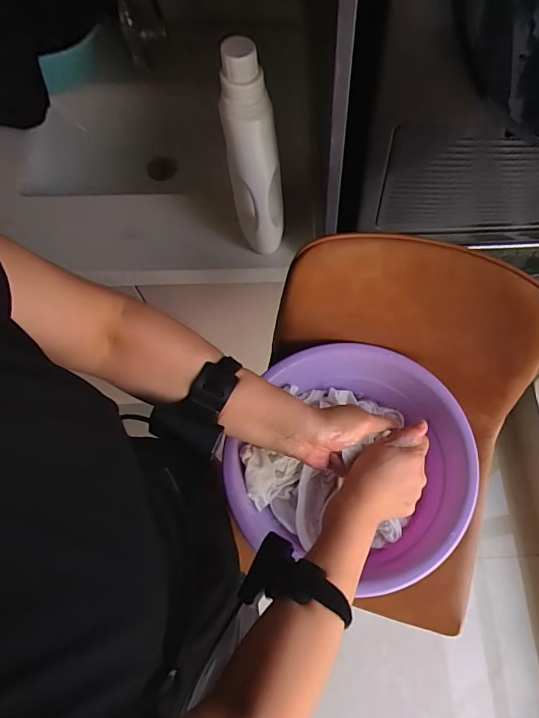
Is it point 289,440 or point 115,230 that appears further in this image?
point 115,230

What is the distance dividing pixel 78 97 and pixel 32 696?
1.10 m

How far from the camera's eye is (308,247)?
512mm

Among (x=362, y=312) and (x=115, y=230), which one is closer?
(x=362, y=312)

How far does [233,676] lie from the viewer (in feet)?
1.09

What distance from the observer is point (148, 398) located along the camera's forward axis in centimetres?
45.7

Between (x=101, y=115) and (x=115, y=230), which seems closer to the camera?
(x=115, y=230)

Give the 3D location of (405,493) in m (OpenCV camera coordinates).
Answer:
(0.146, 0.145, 0.449)

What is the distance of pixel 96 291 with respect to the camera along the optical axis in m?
0.41

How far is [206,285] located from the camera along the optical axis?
859mm

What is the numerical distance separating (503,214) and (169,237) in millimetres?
555

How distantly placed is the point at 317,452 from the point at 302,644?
7.10 inches

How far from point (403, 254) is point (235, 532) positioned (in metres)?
0.38

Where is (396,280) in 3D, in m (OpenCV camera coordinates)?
(0.150, -0.087, 0.512)

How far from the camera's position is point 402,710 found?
1.11 metres

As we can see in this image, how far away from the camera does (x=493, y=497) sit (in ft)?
6.00

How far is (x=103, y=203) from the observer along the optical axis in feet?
2.81

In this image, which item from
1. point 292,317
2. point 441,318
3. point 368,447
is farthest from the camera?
point 292,317

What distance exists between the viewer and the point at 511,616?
119.3 cm

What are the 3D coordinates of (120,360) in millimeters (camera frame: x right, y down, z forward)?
(-134, 5, 429)

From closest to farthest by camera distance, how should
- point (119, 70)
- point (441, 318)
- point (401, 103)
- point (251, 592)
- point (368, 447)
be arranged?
point (251, 592) → point (368, 447) → point (441, 318) → point (401, 103) → point (119, 70)

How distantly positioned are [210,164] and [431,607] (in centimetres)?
99.5

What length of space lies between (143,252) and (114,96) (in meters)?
0.42
